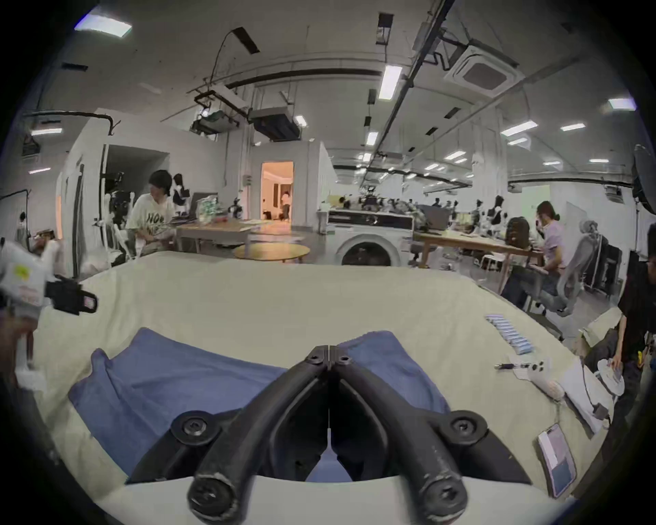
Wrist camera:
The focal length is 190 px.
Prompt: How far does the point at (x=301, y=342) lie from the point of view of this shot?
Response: Approximately 0.391 m.

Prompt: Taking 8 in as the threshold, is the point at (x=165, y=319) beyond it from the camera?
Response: Yes.

